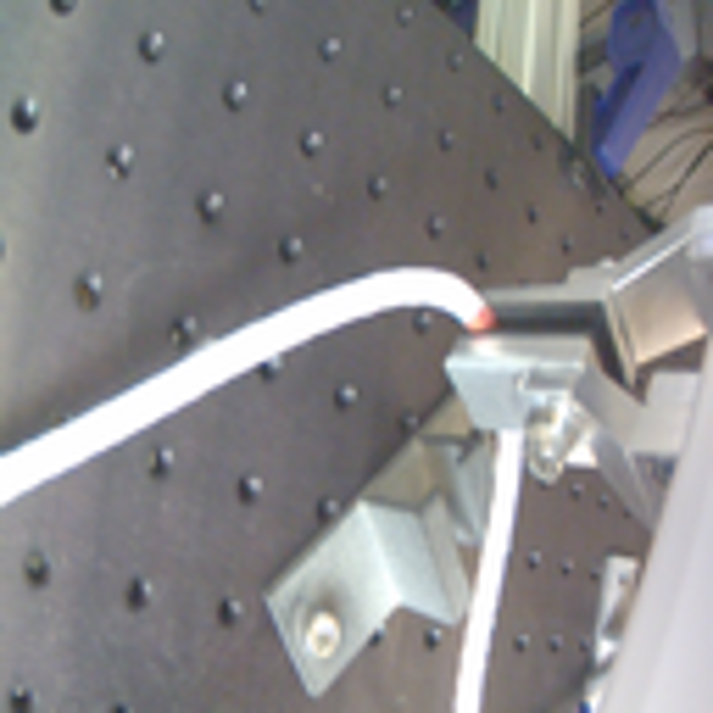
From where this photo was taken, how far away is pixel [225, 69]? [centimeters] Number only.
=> 14.5
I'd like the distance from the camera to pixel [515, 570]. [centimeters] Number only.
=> 20.7
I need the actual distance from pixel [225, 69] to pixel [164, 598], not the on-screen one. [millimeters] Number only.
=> 102
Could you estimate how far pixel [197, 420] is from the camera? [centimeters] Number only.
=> 13.9
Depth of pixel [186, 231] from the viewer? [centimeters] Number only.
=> 13.8
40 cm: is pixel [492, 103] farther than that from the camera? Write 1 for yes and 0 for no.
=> 0
